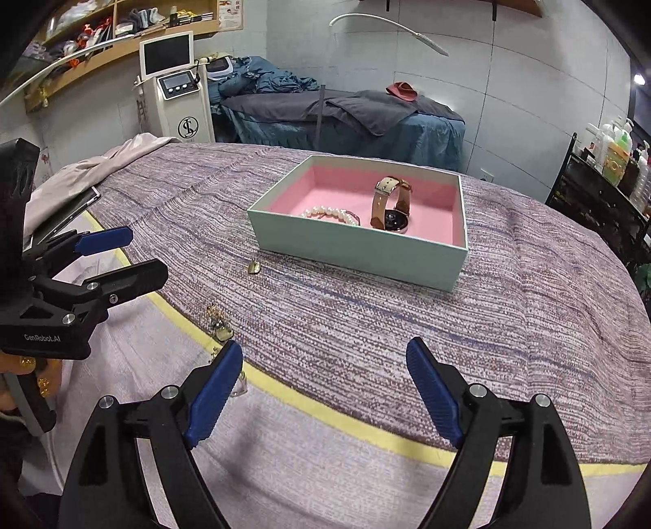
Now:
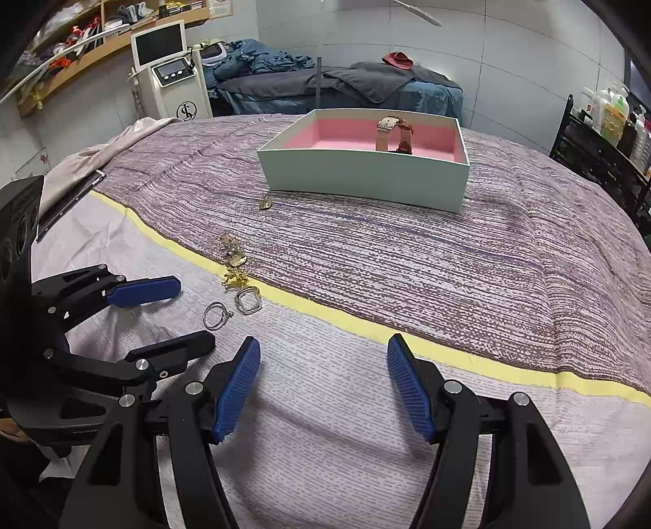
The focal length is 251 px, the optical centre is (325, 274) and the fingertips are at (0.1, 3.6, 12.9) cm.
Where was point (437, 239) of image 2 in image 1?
[424, 325]
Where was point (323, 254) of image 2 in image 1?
[308, 339]
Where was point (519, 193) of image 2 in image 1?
[515, 262]
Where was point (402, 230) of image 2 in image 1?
[389, 315]
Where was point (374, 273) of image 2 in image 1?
[356, 365]
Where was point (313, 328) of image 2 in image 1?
[295, 418]
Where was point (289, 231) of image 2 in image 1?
[276, 306]
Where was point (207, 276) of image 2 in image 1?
[195, 347]
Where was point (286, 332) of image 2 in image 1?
[269, 420]
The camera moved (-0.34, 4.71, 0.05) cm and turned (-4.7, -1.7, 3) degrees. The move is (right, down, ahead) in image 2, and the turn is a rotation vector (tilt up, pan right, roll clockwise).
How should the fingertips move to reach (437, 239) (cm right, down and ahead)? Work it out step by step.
In image 1: (424, 325)
Lens distortion: too large to triangulate
Estimated depth: about 17.5 cm
Right of the camera: about 8.5 cm
Down from the camera: about -2.7 cm
Offset = (right, down, depth) - fingertips = (8.5, -2.7, 17.5) - (0.1, 3.6, 12.9) = (8.4, -6.3, 4.6) cm
Between the fingers? no
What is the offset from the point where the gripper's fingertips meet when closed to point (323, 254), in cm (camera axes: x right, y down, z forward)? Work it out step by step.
In image 1: (308, 339)
Lens distortion: small
Corrected for the turn = (308, 339) rotated by (4.7, 1.7, -3) degrees = (319, 318)
Disparity in y = 318 - 254 = 64 px
Pixels from centre = 318 - 274 = 44 px
Depth = (focal length * move down - pixels from centre * move ahead) / disparity = (251 * 4.71 - 44 * 0.05) / 64 = (1182.21 - 2.2) / 64 = 1180.01 / 64 = 18.4 cm
Right of the camera = (x - centre x) * depth / focal length = (323 - 325) * 18.4 / 251 = -0.1 cm
Down from the camera = (y - centre y) * depth / focal length = (254 - 274) * 18.4 / 251 = -1.5 cm
Offset = (right, down, depth) - fingertips = (-0.1, -1.5, 18.4) - (0.1, 3.6, 12.9) = (-0.2, -5.1, 5.5) cm
Between the fingers? no
